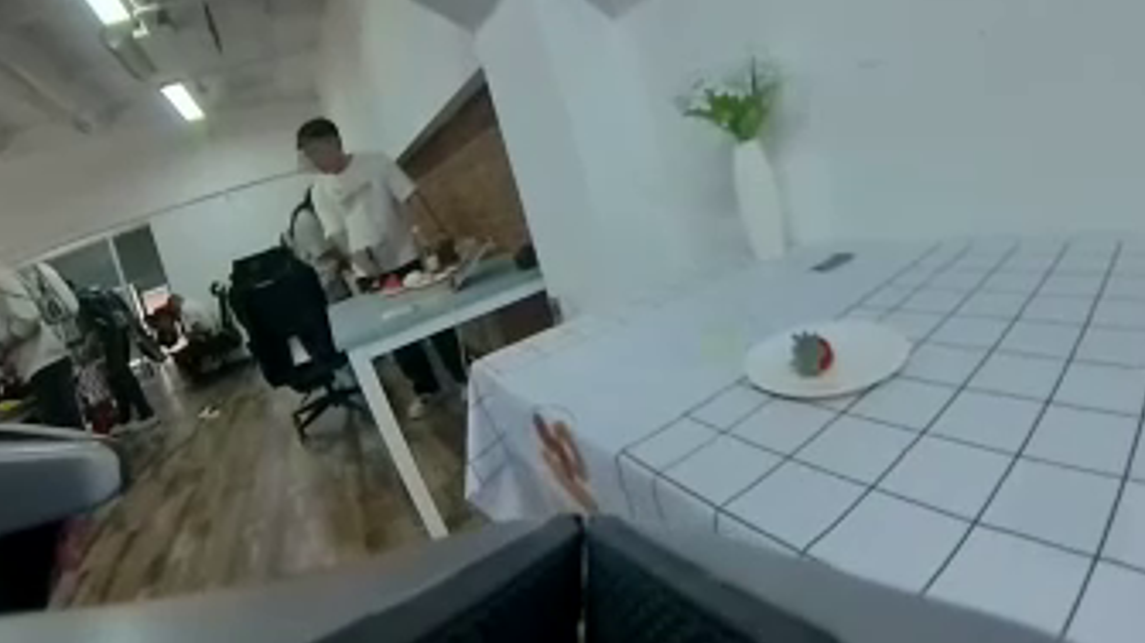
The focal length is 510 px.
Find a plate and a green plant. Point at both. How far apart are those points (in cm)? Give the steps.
Plate: at (869, 353), depth ≈ 43.3 cm
Green plant: at (733, 104), depth ≈ 79.9 cm
Offset in the image plane ≈ 33.7 cm
Depth offset = 79.9 − 43.3 = 36.6 cm
Total distance = √(offset in the image plane² + depth offset²) = √(33.7² + 36.6²) = 49.8 cm
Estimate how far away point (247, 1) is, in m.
3.340
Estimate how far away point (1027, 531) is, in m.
0.202
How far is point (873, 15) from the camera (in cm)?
66.2
